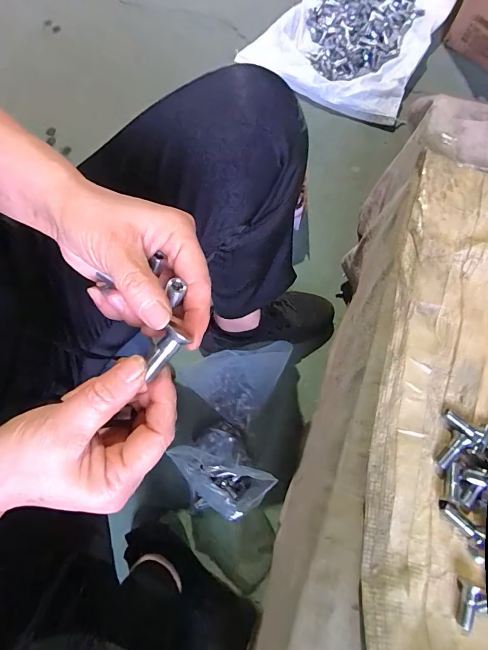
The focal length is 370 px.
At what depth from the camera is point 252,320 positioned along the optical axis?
1.868ft

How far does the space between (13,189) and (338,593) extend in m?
0.408

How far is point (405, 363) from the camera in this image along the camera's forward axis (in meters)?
0.353

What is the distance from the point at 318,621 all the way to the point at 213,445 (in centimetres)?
29.5

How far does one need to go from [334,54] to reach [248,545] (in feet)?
3.428

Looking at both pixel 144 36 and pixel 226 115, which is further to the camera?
pixel 144 36

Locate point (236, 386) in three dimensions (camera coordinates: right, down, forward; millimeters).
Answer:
(-13, 106, 631)

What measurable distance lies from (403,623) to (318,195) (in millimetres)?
720

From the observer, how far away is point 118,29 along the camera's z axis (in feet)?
3.577

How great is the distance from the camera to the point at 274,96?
0.307 metres

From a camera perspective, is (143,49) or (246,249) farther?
(143,49)

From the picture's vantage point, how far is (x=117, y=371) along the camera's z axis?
0.194 m

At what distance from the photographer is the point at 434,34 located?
0.857 m

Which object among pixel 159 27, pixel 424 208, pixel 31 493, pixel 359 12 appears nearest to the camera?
pixel 31 493

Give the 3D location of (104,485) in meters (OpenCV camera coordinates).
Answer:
(-0.070, 0.081, 0.184)

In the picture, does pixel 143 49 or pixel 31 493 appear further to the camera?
pixel 143 49

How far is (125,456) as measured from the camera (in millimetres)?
192

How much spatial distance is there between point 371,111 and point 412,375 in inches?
28.08

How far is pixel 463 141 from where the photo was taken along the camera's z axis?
43.4 cm

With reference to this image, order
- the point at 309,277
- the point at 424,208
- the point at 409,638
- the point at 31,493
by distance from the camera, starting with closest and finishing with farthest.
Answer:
the point at 31,493 → the point at 409,638 → the point at 424,208 → the point at 309,277

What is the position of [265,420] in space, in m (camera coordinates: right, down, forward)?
(0.040, 0.174, 0.663)

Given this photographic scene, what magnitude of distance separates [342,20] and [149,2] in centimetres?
57.5

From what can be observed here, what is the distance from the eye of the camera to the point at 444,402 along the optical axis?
0.350 metres
